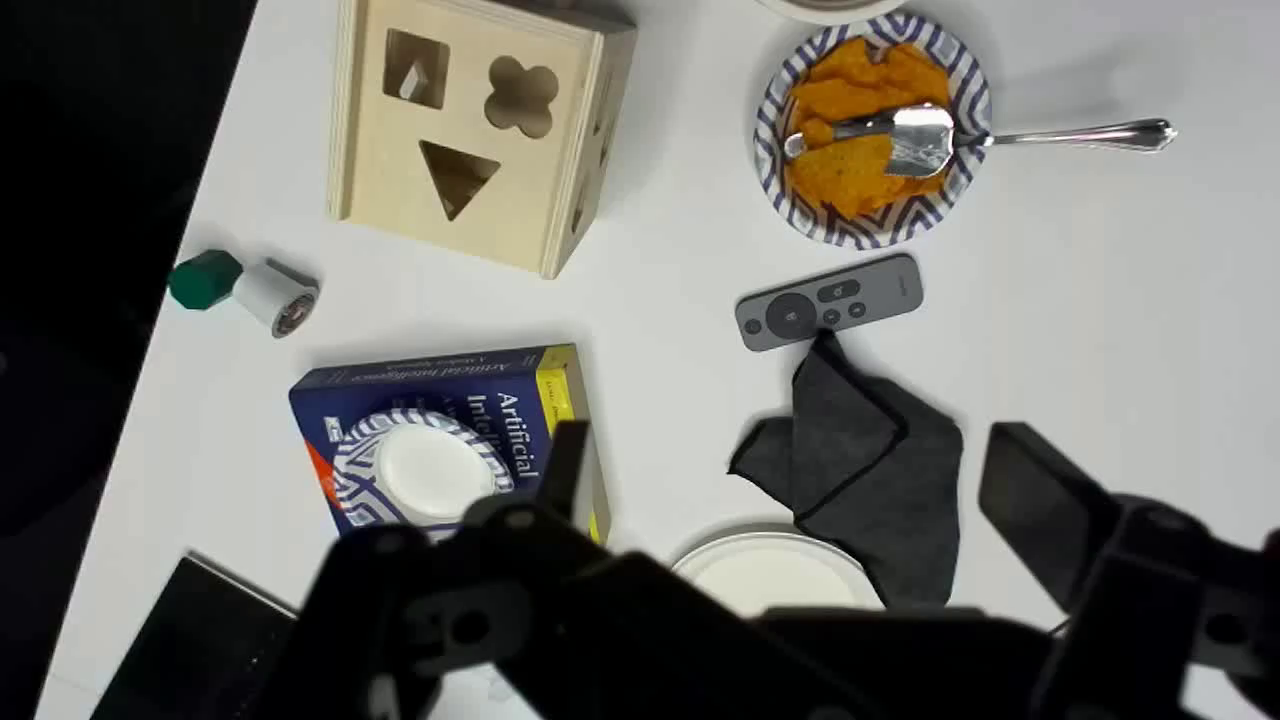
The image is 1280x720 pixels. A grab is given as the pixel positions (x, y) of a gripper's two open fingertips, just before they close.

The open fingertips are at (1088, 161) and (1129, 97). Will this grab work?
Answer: Yes

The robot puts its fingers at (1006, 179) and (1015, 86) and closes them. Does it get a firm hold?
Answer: No

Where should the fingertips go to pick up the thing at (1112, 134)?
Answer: [[1076, 159], [1083, 110]]

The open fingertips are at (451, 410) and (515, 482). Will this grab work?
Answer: No

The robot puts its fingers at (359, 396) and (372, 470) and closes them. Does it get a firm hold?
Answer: No

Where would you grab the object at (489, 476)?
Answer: [[382, 390], [401, 435]]

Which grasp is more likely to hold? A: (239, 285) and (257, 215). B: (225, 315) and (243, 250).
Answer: B

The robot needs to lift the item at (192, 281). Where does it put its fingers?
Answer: [[239, 310], [266, 255]]

